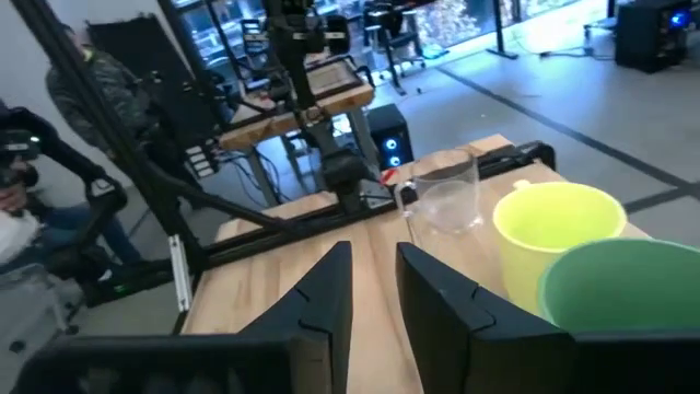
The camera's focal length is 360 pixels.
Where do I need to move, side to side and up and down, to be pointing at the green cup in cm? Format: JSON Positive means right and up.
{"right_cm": 13.9, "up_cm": -5.9}
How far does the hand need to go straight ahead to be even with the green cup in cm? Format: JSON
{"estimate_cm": 6.9}
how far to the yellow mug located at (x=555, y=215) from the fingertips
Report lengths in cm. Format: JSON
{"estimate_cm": 24.8}
